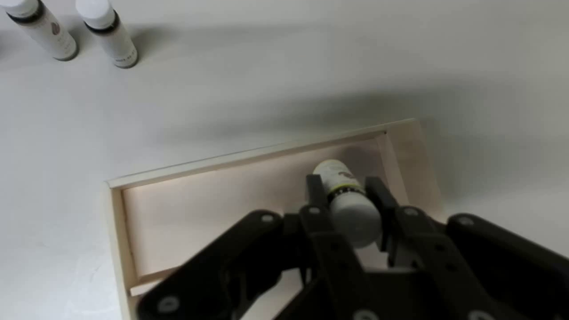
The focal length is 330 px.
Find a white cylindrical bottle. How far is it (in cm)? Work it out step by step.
Location: (113, 28)
Edge pixels: (97, 38), (120, 21)
Span in the image = √((120 - 97)² + (38 - 21)²) = 29 px
True span ≈ 2.1 cm
Depth = focal length × true span / span in the image = 330 × 2.1 / 29 = 23.9 cm
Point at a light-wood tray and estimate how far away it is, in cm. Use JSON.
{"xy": [176, 203], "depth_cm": 28.7}
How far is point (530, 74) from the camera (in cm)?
38.6
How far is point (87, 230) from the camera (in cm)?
27.1
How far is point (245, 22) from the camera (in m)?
0.33
